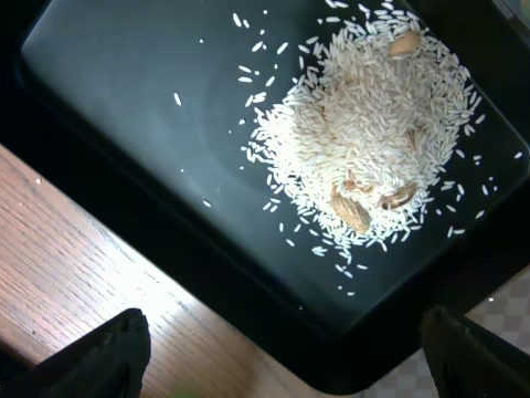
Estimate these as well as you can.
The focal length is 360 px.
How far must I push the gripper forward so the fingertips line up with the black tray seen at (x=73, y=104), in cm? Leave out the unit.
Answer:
12.5
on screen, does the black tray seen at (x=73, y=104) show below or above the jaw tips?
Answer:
Above.
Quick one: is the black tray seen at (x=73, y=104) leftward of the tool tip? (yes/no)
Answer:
Yes.
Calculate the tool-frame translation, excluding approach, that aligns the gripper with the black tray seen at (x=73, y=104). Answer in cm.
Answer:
left by 11.3, then up by 3.4
